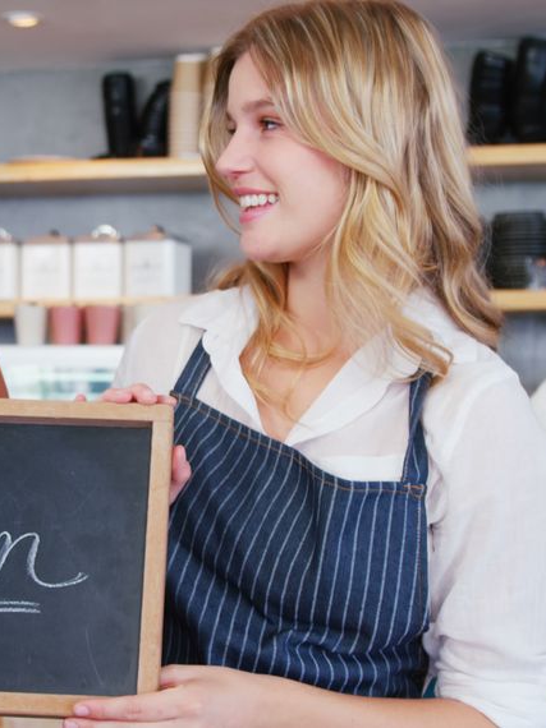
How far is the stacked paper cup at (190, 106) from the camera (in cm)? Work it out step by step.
Endpoints: (191, 53), (179, 159)
Real size: about 33.1 cm
Apparent size = sqrt((191 - 179)^2 + (159 - 53)^2) = 107 px
Focal length: about 1210 px
Depth = focal length * real size / apparent size = 1210 * 33.1 / 107 = 374.3 cm
